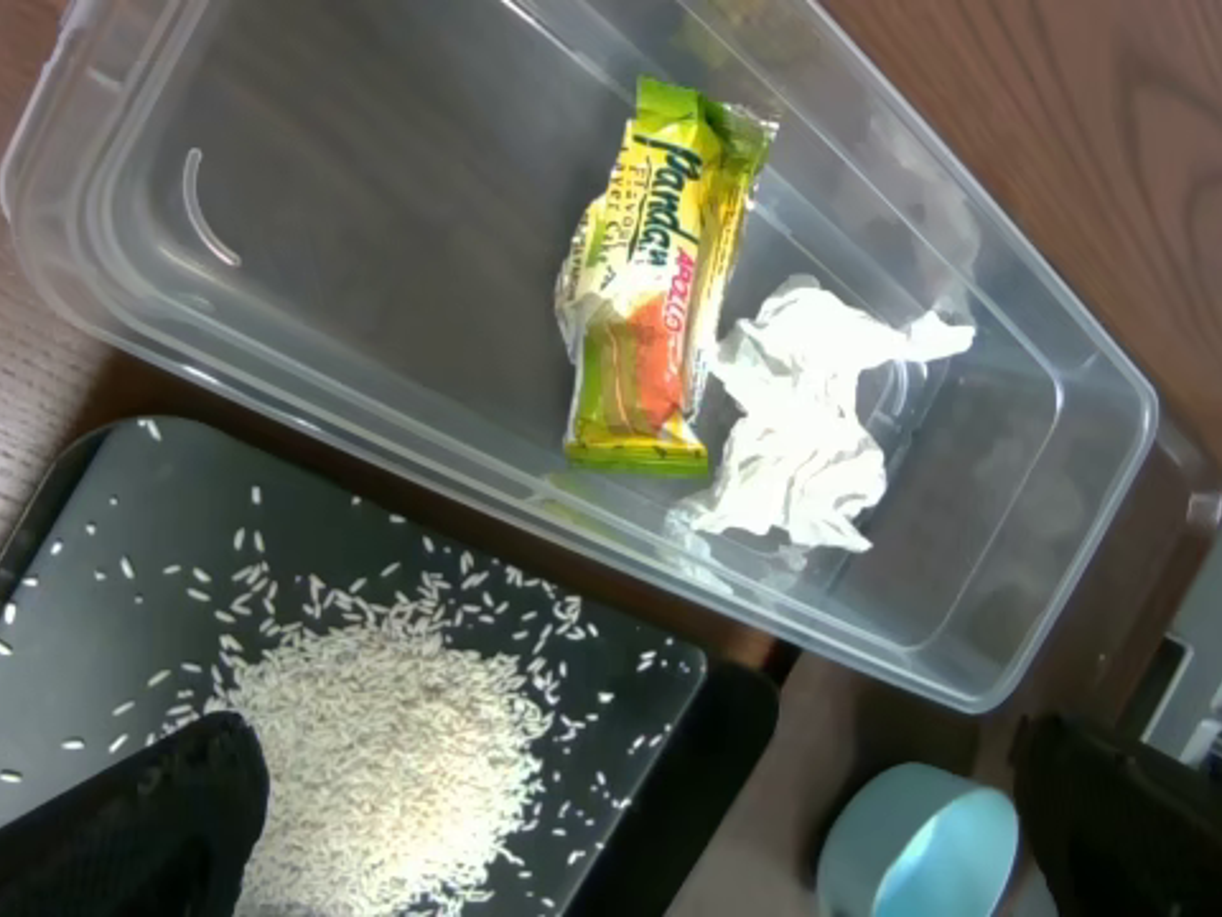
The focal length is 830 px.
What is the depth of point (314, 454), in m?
0.259
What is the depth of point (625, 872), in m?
0.364
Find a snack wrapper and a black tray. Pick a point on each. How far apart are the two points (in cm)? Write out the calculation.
Snack wrapper: pixel (645, 271), depth ≈ 25.0 cm
Black tray: pixel (143, 497), depth ≈ 23.7 cm
Offset across the image ≈ 16.0 cm
Depth offset = 25.0 - 23.7 = 1.3 cm
Straight-line distance = √(offset across the image² + depth offset²) = √(16.0² + 1.3²) = 16.1 cm
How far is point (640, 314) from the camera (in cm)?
25.4
